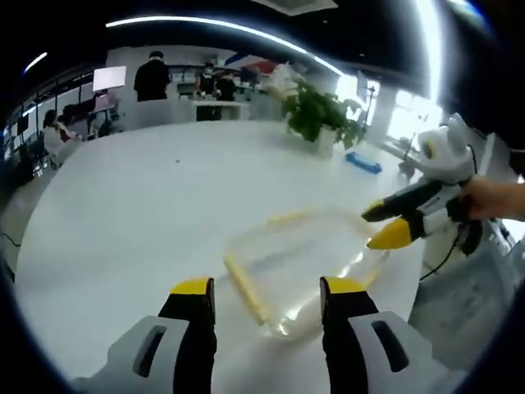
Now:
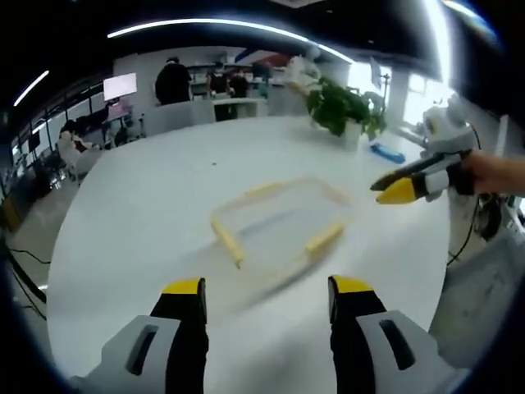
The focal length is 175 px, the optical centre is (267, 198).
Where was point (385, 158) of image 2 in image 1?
[360, 168]
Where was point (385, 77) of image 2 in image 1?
[371, 90]
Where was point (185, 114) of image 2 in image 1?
[167, 112]
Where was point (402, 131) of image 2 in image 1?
[383, 144]
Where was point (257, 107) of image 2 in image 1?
[240, 110]
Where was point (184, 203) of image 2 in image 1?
[147, 197]
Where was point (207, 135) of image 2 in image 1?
[183, 134]
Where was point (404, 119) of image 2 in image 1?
[388, 133]
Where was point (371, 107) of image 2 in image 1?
[350, 117]
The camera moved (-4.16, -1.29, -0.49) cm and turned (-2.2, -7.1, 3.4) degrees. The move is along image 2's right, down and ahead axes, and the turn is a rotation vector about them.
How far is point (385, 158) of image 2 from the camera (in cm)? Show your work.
Match in image 1: (360, 168)
Lens distortion: too large to triangulate
Depth ~ 63.6 cm
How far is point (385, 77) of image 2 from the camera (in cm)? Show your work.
Match in image 1: (371, 90)
Lens distortion: too large to triangulate
Depth ~ 140.7 cm
